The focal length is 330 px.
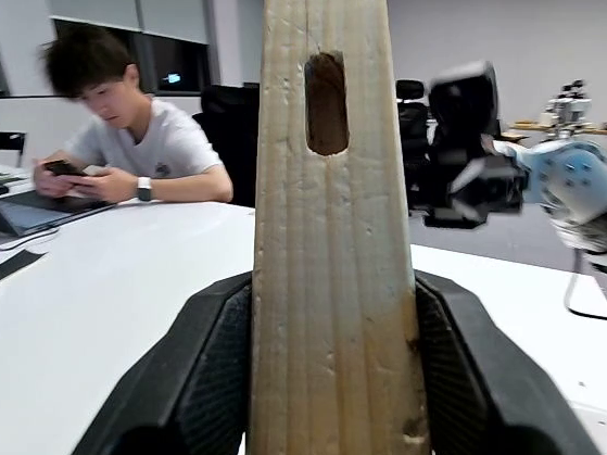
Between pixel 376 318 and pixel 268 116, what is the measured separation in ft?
0.201

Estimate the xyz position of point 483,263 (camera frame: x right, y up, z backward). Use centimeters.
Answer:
(35.7, -7.1, -62.7)

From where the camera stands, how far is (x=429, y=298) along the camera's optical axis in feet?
0.226

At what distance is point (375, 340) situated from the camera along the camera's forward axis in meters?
0.071

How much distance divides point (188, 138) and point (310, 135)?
3.426 feet

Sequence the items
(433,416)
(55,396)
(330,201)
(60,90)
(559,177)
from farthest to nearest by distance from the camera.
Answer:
1. (60,90)
2. (55,396)
3. (559,177)
4. (330,201)
5. (433,416)

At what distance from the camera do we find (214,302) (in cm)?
7.1

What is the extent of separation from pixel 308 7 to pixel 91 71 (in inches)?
39.59

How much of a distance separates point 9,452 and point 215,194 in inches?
29.71

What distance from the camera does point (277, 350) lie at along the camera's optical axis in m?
0.073

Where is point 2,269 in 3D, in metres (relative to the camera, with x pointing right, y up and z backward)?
(-0.528, -0.076, -0.609)

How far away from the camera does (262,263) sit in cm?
8.1

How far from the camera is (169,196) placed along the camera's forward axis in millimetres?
949

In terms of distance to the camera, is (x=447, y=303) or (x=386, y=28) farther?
(x=386, y=28)

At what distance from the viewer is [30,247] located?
70.1cm

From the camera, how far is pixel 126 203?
3.210ft

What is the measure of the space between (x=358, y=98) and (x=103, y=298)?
1.859ft

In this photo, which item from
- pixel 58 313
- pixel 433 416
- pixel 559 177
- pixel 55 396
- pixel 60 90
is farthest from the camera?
pixel 60 90

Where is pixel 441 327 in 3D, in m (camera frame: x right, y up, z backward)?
(0.027, -0.020, -0.062)

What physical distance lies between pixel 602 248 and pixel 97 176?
3.354 feet

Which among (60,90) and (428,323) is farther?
(60,90)

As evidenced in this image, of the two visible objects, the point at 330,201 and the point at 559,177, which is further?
the point at 559,177

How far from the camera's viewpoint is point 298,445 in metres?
0.065
